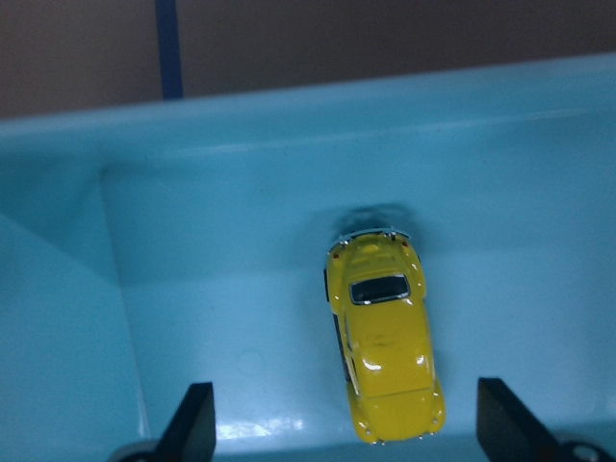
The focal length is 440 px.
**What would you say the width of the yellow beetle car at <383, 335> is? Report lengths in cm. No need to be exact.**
about 4 cm

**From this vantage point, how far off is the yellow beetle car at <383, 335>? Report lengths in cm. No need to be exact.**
about 20 cm

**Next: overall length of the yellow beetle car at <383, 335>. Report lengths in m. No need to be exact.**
about 0.10 m

